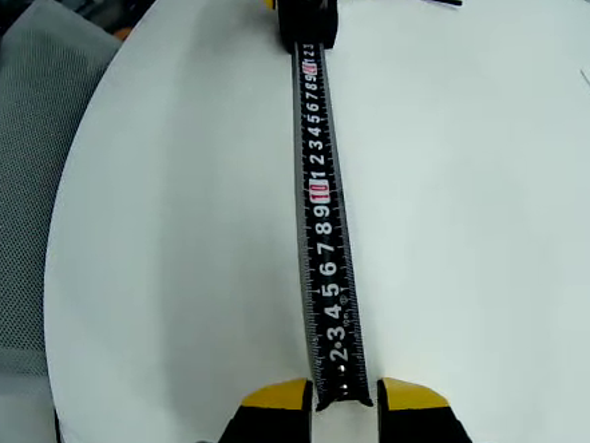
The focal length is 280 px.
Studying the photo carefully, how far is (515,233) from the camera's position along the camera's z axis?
5.03 inches

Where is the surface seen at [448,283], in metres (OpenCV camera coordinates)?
(0.078, 0.031, 0.128)

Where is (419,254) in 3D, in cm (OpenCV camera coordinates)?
(6.4, 1.7, 13.5)

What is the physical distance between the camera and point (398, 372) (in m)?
0.118

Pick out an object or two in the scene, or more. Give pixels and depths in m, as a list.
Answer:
- black blade [320, 213]: 0.142 m
- white table [491, 198]: 0.138 m

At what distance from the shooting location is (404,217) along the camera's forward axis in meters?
0.143

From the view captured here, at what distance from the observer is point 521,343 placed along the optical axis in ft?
0.351

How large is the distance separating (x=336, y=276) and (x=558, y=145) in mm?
200

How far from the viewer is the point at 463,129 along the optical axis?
0.511 ft

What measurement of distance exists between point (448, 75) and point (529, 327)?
0.186 m

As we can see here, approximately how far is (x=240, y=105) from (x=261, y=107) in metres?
0.018

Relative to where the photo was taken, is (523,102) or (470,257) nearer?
(470,257)

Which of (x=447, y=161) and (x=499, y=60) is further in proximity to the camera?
(x=499, y=60)

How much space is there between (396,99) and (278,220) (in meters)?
0.113

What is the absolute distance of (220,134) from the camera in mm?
185

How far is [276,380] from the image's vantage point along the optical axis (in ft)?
0.417

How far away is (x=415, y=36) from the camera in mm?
195

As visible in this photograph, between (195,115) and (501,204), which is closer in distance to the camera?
(501,204)
